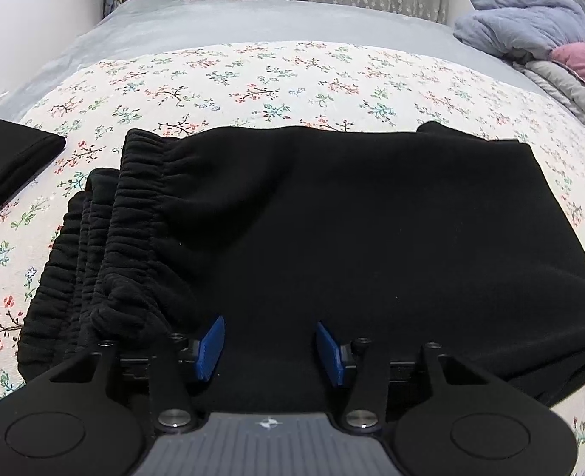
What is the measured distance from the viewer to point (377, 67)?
1.464 feet

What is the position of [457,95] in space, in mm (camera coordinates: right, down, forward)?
(261, -224, 414)

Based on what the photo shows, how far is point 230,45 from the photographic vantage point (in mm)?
476

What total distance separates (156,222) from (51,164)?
0.214m

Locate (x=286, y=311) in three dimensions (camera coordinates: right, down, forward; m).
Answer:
(-0.003, 0.038, 0.163)

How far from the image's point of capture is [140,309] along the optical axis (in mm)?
121

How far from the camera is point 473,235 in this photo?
205 millimetres

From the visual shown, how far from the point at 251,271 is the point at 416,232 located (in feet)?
0.358

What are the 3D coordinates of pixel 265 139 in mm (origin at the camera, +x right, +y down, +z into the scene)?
(-16, -61, 189)

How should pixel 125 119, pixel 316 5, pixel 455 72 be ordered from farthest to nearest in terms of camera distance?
pixel 316 5, pixel 455 72, pixel 125 119

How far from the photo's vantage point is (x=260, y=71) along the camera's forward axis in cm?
38.5

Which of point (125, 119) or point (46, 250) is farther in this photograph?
point (125, 119)

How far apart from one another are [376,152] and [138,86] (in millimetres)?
323

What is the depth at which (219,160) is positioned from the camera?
175mm

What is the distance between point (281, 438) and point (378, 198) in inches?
6.86

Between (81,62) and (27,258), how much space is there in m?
0.548

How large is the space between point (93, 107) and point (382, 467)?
1.404ft

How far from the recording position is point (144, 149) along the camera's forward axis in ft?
0.519

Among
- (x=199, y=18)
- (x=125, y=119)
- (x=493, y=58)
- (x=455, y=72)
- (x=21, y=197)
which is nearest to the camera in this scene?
(x=21, y=197)

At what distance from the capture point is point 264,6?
841 mm

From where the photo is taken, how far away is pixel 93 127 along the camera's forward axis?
0.287 metres

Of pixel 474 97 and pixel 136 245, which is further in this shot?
pixel 474 97

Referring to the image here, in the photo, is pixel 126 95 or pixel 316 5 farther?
pixel 316 5
